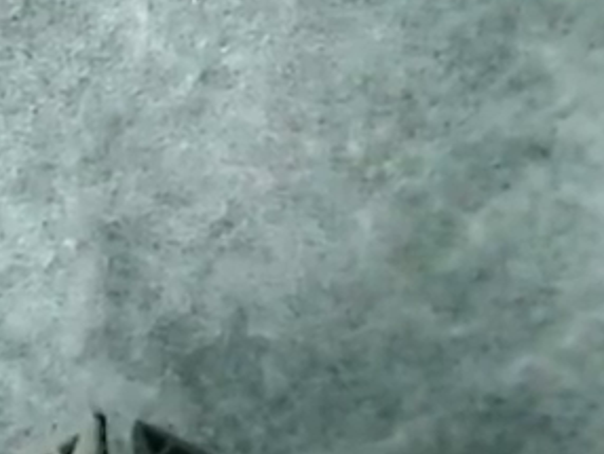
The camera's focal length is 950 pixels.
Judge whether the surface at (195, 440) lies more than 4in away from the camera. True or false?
True
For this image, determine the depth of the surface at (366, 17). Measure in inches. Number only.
6.3
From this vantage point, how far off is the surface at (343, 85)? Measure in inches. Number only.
6.2
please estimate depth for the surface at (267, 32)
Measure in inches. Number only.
6.3
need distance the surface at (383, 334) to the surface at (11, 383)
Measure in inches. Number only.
2.4
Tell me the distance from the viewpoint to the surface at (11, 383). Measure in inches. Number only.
5.9
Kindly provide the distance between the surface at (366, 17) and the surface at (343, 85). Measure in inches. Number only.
0.5
